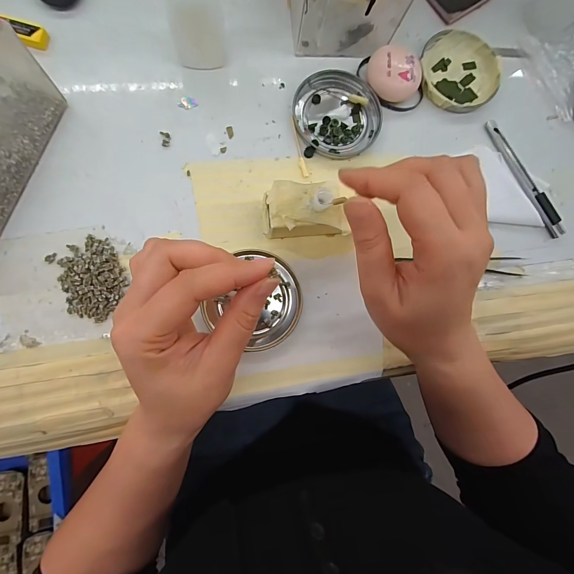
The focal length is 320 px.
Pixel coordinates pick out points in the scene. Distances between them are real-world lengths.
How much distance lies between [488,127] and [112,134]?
1.123 feet

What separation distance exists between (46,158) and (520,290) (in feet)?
1.39

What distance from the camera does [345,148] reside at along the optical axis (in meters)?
0.29

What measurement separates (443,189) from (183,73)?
0.808 ft

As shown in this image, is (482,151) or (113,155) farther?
(482,151)

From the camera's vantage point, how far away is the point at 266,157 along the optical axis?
0.911ft

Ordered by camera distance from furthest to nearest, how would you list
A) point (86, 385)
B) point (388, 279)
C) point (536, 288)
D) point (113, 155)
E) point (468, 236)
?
point (536, 288) > point (113, 155) > point (86, 385) > point (388, 279) > point (468, 236)

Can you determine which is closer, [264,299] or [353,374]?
[264,299]

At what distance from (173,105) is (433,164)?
224mm

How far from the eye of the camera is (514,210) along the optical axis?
0.30 meters

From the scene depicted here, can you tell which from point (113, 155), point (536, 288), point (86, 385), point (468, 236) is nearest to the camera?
point (468, 236)

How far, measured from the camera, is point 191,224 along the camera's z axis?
0.27 meters

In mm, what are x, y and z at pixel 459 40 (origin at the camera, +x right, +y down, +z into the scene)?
(168, -240, 309)

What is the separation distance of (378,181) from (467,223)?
0.05 metres

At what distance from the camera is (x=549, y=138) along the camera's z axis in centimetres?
31.4

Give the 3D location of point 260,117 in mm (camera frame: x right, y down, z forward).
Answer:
(-23, -150, 282)

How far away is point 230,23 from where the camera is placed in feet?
0.95

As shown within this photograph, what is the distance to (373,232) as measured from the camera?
16.8 cm

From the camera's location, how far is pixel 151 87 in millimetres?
273

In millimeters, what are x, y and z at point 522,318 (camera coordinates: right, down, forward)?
(210, 28, 283)

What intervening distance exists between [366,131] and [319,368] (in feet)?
0.71

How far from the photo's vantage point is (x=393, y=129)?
0.963 ft

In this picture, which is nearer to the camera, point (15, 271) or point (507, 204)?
point (15, 271)
